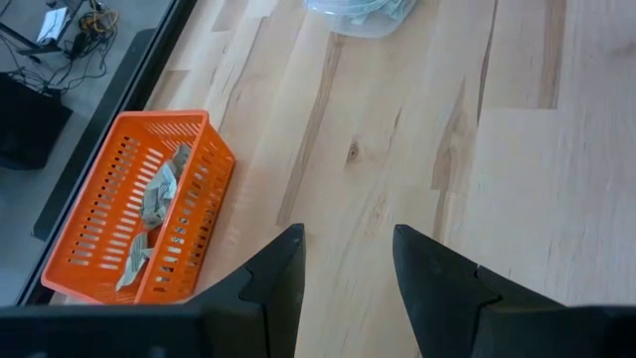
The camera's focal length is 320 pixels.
- lateral correction for the red bin at (139, 219): left
